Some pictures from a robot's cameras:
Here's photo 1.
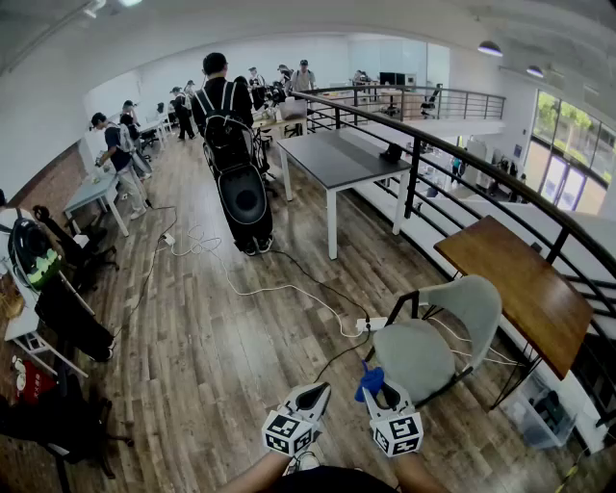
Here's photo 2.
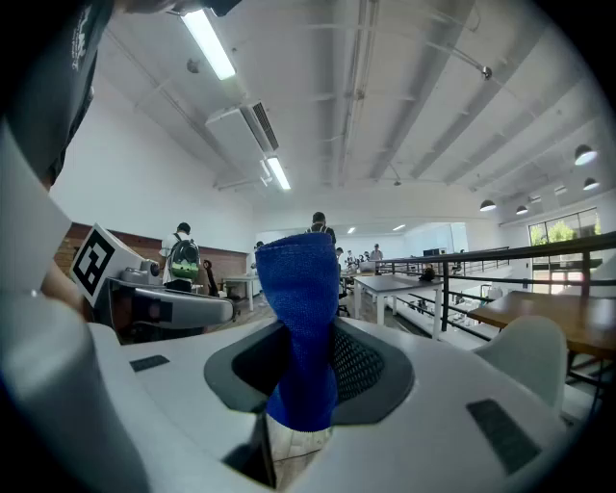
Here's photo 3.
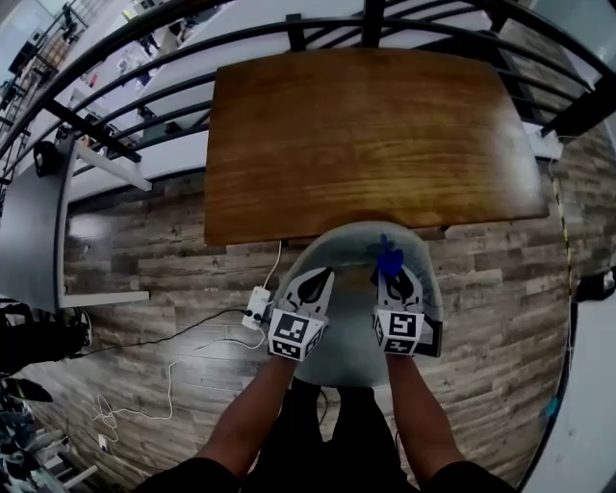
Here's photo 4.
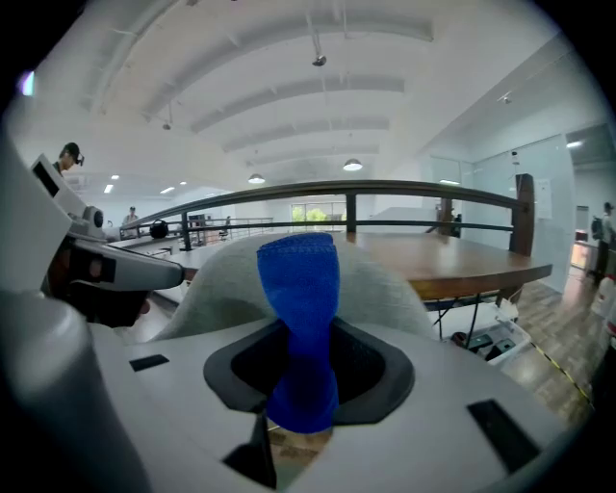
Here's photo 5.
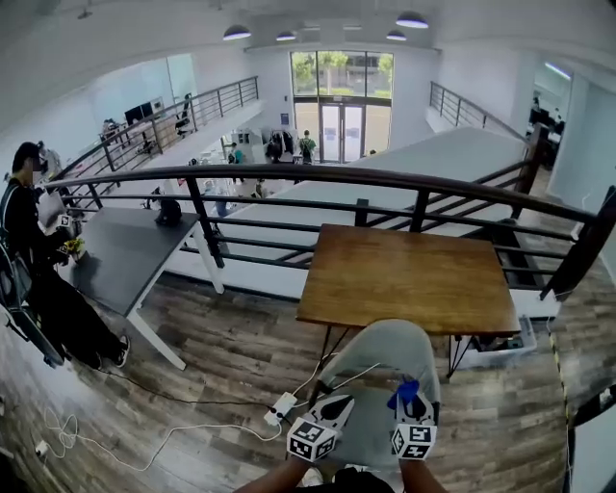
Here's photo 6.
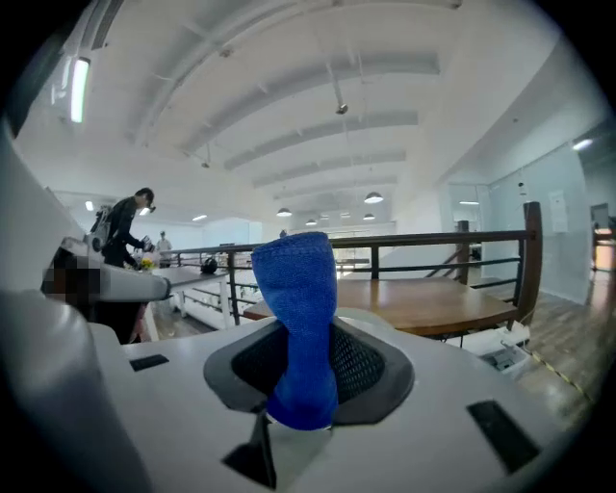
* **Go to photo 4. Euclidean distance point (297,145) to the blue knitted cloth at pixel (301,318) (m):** 5.6
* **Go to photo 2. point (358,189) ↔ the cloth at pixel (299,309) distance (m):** 5.0
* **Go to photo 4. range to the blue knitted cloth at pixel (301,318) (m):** 0.1
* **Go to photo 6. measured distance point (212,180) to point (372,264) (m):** 5.1
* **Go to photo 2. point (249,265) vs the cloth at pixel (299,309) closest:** cloth at pixel (299,309)
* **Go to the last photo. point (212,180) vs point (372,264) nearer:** point (372,264)
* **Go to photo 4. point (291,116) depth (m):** 3.1
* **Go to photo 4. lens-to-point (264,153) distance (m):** 4.7
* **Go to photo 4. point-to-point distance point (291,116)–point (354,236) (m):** 4.3
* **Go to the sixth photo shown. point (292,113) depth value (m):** 2.5
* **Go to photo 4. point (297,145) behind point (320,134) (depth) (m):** 0.6
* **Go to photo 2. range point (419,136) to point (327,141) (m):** 2.2
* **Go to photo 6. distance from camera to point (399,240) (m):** 0.9
